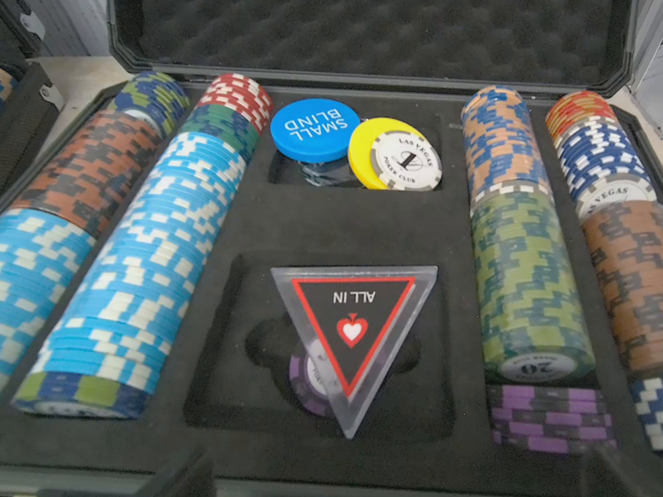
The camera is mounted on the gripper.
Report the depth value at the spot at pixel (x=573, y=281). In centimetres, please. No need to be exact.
14
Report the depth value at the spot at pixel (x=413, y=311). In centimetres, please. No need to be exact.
14
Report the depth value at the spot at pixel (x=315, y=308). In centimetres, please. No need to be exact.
15
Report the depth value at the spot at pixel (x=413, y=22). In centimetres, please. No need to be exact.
27
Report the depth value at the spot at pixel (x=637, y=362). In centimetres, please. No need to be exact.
12
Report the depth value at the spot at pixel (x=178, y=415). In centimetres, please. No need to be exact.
14
